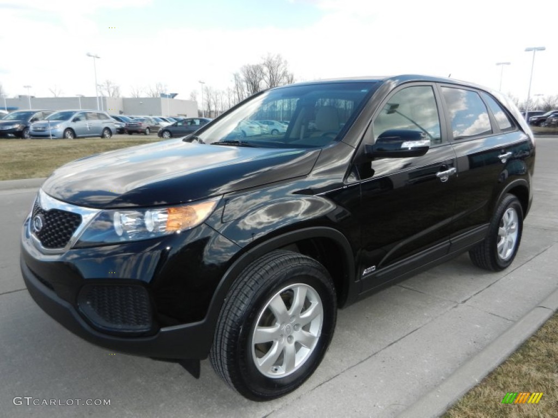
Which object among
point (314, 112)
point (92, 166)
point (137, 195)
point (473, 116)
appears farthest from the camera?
point (473, 116)

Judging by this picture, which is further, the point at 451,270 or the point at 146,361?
the point at 451,270

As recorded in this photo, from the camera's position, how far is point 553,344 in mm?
2846

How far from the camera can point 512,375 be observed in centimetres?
254

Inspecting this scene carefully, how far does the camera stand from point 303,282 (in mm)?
2314

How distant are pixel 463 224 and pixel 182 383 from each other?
247 centimetres

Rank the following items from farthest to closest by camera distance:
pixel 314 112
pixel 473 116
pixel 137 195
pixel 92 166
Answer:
pixel 473 116, pixel 314 112, pixel 92 166, pixel 137 195

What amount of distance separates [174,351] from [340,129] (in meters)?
1.65

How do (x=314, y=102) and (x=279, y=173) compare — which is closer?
(x=279, y=173)

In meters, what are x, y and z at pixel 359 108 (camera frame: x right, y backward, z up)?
(0.53, -2.83, 0.66)

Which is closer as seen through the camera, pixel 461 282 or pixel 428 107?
pixel 428 107

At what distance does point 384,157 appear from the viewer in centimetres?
262

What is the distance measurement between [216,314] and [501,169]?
3041 millimetres

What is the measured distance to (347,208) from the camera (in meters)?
2.53

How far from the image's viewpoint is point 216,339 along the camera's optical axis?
2.12 m

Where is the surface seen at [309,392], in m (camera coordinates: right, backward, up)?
(0.17, -2.45, -1.04)

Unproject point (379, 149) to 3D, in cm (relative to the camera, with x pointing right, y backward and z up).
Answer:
(61, -261, 36)

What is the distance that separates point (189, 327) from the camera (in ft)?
6.62

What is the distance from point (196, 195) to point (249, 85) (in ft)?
182

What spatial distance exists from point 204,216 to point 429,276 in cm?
292

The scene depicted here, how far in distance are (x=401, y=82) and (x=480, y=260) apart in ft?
6.78

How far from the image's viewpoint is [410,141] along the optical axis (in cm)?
256

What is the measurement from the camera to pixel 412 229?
302 centimetres
